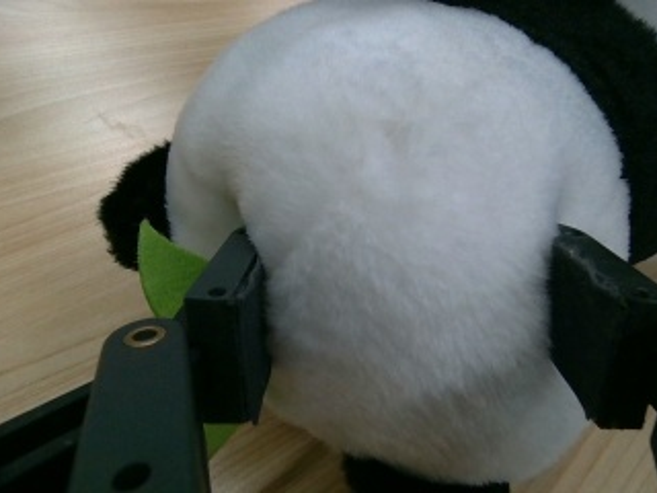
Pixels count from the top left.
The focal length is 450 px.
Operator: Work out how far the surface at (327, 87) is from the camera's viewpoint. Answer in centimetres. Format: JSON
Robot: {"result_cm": 7.5}
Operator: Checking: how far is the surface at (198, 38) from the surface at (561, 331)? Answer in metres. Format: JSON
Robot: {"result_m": 0.300}
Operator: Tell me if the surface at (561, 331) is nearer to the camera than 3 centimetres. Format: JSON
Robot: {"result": false}
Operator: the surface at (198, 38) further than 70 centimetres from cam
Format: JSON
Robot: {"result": false}
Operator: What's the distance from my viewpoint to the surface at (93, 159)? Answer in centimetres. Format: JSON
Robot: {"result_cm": 21.2}
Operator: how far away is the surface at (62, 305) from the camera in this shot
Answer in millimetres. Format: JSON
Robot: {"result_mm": 163}
